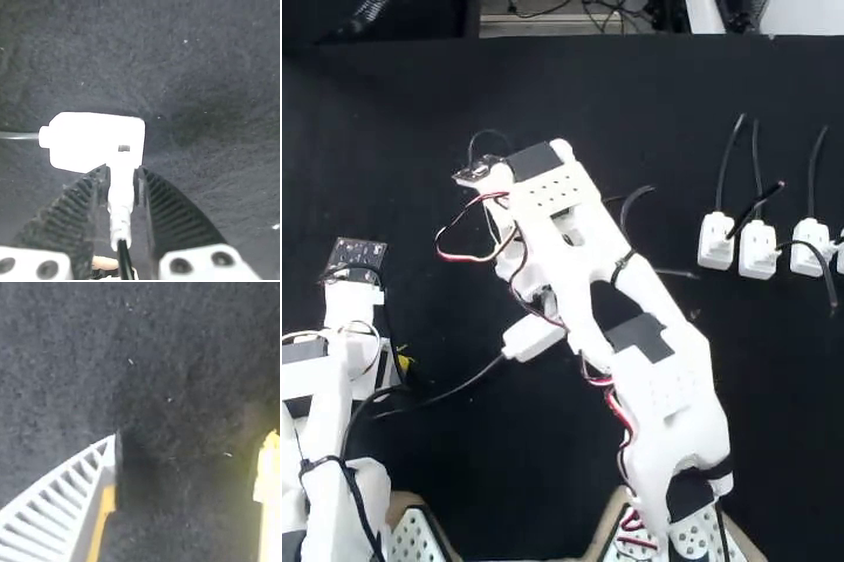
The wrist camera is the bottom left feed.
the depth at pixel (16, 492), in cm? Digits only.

12.9

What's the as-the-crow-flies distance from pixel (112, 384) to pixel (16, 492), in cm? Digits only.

4.0

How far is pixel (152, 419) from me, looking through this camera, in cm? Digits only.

12.0

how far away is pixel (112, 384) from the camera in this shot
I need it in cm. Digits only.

11.8

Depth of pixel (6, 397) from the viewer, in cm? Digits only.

12.1

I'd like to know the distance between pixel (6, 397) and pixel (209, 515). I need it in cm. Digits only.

6.2

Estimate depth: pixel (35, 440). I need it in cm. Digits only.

12.4

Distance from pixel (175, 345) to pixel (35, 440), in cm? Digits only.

4.4

